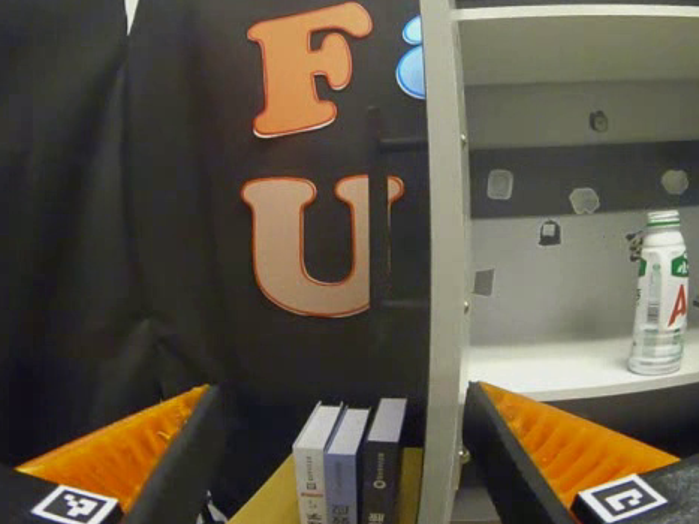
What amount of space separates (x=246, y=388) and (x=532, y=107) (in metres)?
0.808

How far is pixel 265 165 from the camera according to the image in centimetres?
89.5

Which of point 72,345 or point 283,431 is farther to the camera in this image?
point 283,431

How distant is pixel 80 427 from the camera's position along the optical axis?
0.701m

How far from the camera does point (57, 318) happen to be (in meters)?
0.695

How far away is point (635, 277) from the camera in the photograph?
0.668m

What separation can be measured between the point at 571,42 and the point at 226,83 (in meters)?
0.680

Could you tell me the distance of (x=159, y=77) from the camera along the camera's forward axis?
0.885 meters

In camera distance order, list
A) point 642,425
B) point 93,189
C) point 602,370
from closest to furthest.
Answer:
1. point 602,370
2. point 642,425
3. point 93,189

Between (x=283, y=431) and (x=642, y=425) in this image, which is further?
(x=283, y=431)

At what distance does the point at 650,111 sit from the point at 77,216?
1.008 meters

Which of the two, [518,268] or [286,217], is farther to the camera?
[286,217]

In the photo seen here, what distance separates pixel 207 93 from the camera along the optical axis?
0.901 meters

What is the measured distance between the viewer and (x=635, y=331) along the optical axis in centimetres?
47.1

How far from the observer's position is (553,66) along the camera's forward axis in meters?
0.585

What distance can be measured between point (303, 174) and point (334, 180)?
6.3 centimetres

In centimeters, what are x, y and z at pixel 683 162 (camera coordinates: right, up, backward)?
(54.3, 14.8, -62.5)

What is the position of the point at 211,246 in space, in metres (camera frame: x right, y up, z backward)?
(-0.276, 0.029, -0.937)

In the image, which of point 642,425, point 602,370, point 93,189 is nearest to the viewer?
point 602,370

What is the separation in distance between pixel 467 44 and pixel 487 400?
51.9 centimetres

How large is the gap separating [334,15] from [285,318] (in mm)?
694

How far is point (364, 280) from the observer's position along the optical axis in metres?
0.878

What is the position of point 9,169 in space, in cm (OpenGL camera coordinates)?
(-53.2, 13.0, -60.0)
